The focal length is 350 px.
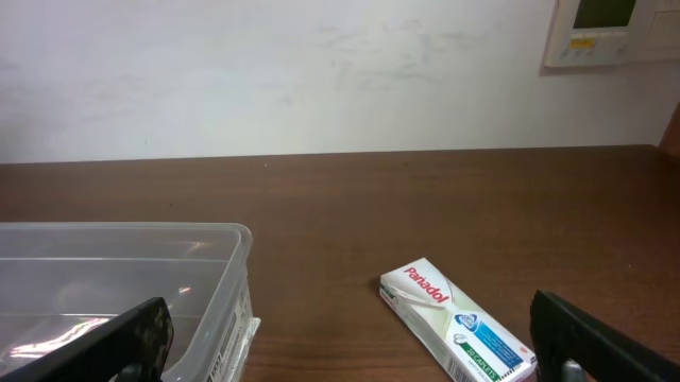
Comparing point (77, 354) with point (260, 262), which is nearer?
point (77, 354)

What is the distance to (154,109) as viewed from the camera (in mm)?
594

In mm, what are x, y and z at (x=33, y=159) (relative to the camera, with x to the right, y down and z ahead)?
(-574, -57, 645)

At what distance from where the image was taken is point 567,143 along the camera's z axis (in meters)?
0.616

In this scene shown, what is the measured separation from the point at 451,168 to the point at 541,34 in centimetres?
24.5

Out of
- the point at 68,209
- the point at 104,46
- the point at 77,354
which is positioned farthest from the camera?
the point at 104,46

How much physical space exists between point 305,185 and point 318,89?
0.549 feet

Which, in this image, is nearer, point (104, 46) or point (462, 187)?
point (462, 187)

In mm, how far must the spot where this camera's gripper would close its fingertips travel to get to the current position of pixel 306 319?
227

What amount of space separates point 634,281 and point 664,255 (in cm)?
6.9

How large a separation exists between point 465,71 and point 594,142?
0.282 metres

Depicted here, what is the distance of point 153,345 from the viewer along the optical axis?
8.1 cm

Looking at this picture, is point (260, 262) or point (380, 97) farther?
point (380, 97)

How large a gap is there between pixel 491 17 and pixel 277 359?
0.542m

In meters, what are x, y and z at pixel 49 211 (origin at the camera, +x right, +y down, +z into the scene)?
(-0.407, 0.031, 0.483)

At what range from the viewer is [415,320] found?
277mm

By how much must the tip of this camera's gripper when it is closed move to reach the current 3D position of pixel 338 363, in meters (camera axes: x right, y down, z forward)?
(0.001, 0.101, 0.172)

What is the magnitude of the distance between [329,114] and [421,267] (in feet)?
1.168

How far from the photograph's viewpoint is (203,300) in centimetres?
29.2

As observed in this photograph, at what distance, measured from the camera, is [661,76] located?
0.556 meters

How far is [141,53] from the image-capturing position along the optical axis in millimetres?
548

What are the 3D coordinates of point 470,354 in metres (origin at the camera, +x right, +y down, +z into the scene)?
(0.092, 0.114, 0.236)

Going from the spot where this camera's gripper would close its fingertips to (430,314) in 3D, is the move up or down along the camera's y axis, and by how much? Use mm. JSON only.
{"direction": "down", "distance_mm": 63}

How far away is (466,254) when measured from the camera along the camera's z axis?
0.374m

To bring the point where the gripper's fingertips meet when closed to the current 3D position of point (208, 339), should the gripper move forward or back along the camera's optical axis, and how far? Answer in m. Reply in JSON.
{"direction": "forward", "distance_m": 0.091}

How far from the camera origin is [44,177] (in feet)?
1.914

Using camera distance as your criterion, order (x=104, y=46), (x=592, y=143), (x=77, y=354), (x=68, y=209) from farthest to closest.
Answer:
(x=592, y=143) → (x=104, y=46) → (x=68, y=209) → (x=77, y=354)
